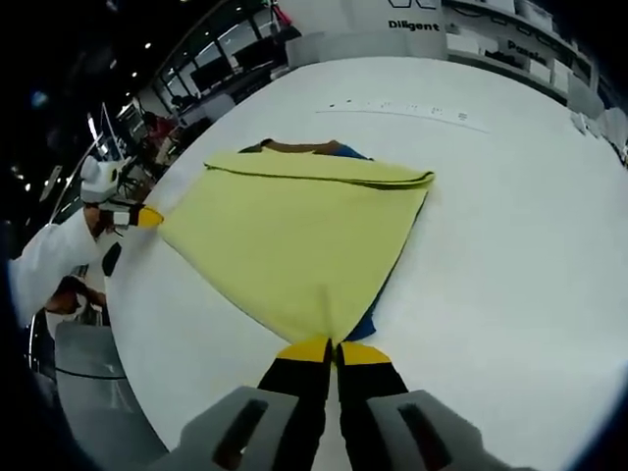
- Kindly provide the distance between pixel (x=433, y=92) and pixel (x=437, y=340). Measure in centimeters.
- I'd say 41.7 centimeters.
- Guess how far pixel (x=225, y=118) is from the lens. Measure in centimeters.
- Depth: 52.8 centimeters.
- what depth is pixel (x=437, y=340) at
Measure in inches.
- 4.3 inches or so.
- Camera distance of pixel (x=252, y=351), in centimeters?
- Roughly 14.0 centimeters.
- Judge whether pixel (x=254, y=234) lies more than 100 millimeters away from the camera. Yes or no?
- Yes
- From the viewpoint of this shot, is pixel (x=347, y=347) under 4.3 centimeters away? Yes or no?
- No
